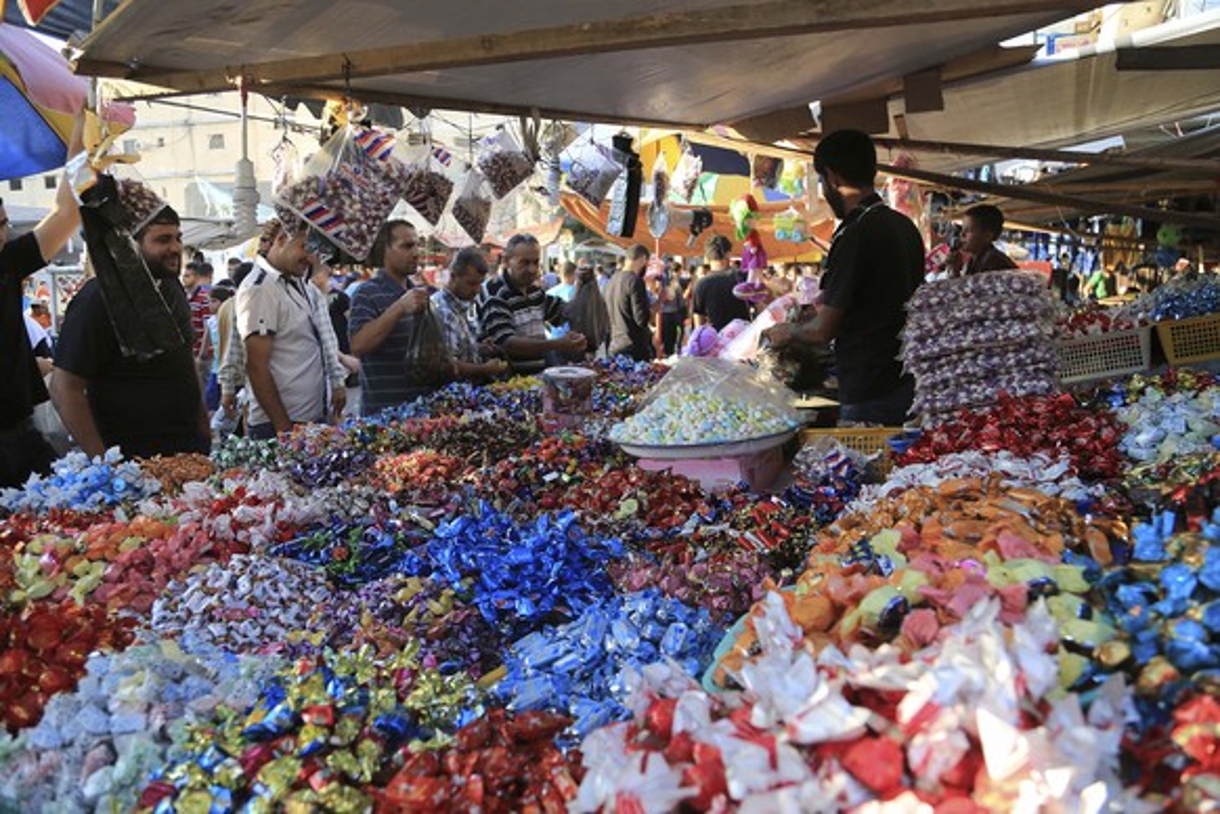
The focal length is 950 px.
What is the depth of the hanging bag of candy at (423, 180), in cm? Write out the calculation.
Edge pixels: (428, 134), (428, 224)
Actual size ≈ 34.3 cm
Apparent size = 224 - 134 = 90 px
Distance = focal length * actual size / apparent size = 950 * 34.3 / 90 = 362.1 cm
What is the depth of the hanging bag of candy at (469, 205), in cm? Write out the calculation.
Edge pixels: (468, 167), (478, 244)
Actual size ≈ 35.1 cm
Apparent size = sqrt((478 - 468)^2 + (244 - 167)^2) = 78 px
Distance = focal length * actual size / apparent size = 950 * 35.1 / 78 = 427.5 cm
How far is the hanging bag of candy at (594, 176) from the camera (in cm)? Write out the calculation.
Edge pixels: (612, 146), (581, 196)
Actual size ≈ 29.2 cm
Apparent size = sqrt((612 - 581)^2 + (196 - 146)^2) = 59 px
Distance = focal length * actual size / apparent size = 950 * 29.2 / 59 = 470.2 cm
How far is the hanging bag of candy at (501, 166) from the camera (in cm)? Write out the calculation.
Edge pixels: (483, 137), (519, 185)
Actual size ≈ 26.7 cm
Apparent size = sqrt((519 - 483)^2 + (185 - 137)^2) = 60 px
Distance = focal length * actual size / apparent size = 950 * 26.7 / 60 = 422.8 cm
